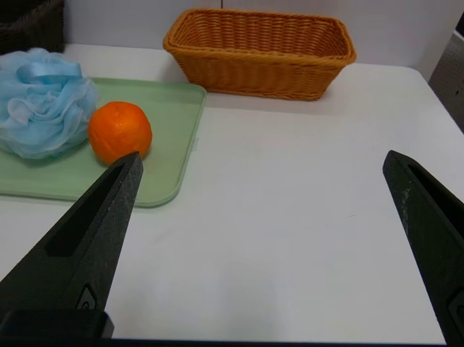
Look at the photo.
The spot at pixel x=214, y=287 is 0 mm above the table.
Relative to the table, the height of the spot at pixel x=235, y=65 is 64 mm.
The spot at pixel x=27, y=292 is 218 mm above the table.
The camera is 280 mm above the table.
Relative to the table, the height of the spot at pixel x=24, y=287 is 218 mm.
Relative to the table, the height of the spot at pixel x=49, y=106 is 85 mm.
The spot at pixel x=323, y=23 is 78 mm above the table.
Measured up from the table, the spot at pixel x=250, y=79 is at 36 mm.
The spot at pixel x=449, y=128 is 0 mm above the table.
